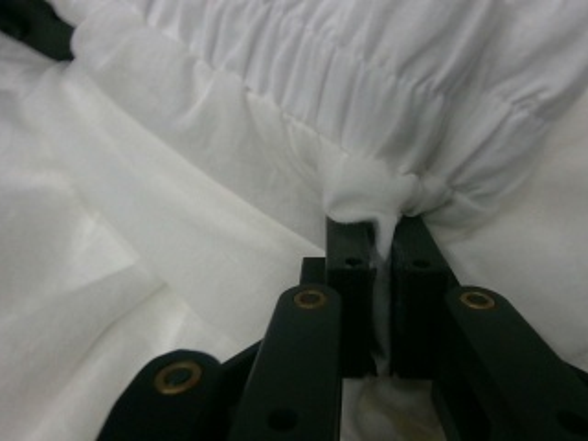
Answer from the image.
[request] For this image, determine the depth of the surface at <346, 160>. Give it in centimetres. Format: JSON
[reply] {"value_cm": 9.6}
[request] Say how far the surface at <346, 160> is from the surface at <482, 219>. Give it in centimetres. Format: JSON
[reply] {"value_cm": 4.0}
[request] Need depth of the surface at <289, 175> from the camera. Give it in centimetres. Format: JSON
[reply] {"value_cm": 10.8}
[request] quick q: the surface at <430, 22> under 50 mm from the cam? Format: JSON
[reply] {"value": false}
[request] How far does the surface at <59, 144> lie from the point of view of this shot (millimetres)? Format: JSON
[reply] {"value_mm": 134}
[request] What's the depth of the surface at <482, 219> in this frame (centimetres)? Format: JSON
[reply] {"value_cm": 10.2}
